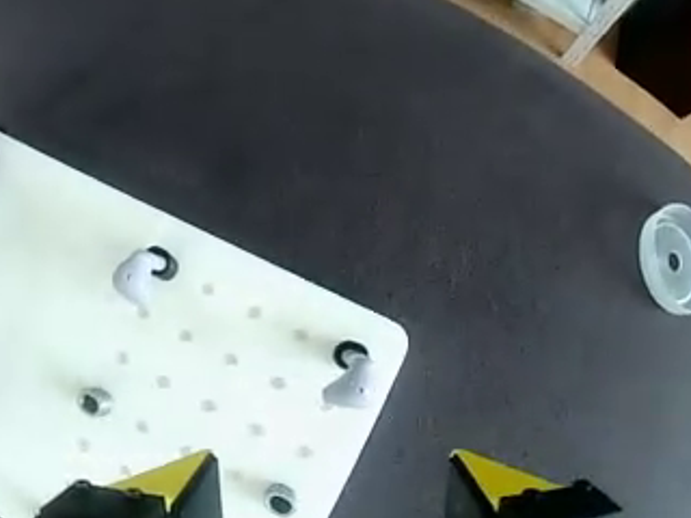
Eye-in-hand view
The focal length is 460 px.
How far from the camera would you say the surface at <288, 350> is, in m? Maybe 0.170 m.
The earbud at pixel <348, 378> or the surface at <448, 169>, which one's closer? The earbud at pixel <348, 378> is nearer.
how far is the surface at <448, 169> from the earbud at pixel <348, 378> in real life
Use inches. That's roughly 4.4 in.
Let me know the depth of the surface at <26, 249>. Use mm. The depth is 166 mm.
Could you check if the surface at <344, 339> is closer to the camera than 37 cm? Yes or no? Yes.
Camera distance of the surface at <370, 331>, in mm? 175 mm, roughly.
